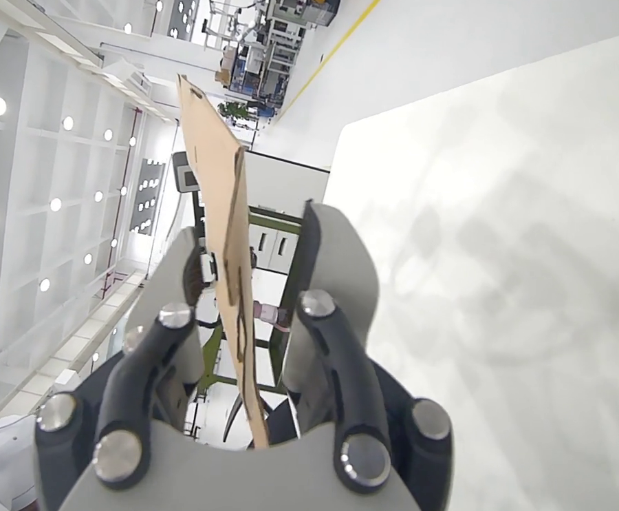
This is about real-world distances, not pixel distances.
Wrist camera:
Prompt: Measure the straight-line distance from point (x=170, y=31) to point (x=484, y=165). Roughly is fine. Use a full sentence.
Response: The segment joining point (x=170, y=31) and point (x=484, y=165) has a length of 7.24m.

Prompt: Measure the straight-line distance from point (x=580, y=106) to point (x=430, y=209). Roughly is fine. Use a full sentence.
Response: The segment joining point (x=580, y=106) and point (x=430, y=209) has a length of 0.16m.

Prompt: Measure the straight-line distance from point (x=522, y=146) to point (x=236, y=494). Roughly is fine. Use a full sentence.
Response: The segment joining point (x=522, y=146) and point (x=236, y=494) has a length of 0.31m.

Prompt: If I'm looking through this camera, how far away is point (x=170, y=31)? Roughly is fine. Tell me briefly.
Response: Along the camera's viewing axis, point (x=170, y=31) is 5.48m out.

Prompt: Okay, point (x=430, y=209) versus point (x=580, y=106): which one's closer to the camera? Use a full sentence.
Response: Comparing how far point (x=430, y=209) and point (x=580, y=106) are from the camera, the nearer is point (x=580, y=106).

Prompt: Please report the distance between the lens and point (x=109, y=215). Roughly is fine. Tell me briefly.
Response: The distance from the camera to point (x=109, y=215) is 6.43m.

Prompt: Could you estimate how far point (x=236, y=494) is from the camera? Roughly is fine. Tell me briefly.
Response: From the viewpoint of this photo, point (x=236, y=494) is 0.06m away.

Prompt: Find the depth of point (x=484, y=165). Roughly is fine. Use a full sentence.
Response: As far as I can tell, point (x=484, y=165) is 0.30m from the camera.

